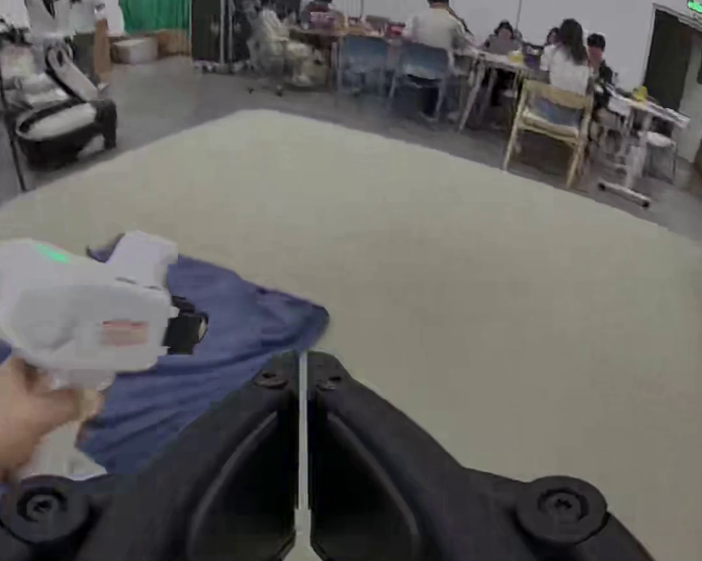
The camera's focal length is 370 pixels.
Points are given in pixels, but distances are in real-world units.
Between the spot at pixel <507, 125> and the spot at pixel <177, 37>, the distance is 6.31 metres.
A straight line from the spot at pixel <244, 196> to the spot at pixel <143, 96> would be 3.67 metres long.
Measured from the camera, the farther of the spot at pixel <143, 96> and the spot at pixel <328, 202> is the spot at pixel <143, 96>.
From where the picture was taken, the spot at pixel <177, 37> is about 5.60 metres away.
